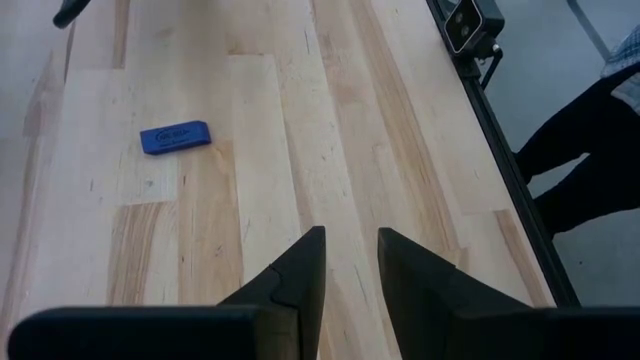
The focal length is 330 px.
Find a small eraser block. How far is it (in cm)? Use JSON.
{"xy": [167, 139], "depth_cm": 24.6}
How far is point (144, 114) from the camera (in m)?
0.259
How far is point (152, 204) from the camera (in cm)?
23.1
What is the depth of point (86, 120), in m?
0.249
